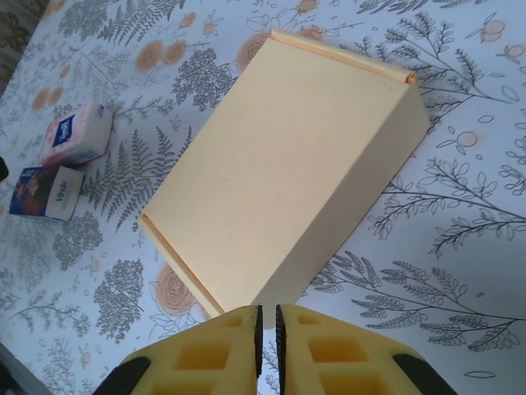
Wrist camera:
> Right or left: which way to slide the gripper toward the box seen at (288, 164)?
right
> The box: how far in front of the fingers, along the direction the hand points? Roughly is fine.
9 cm
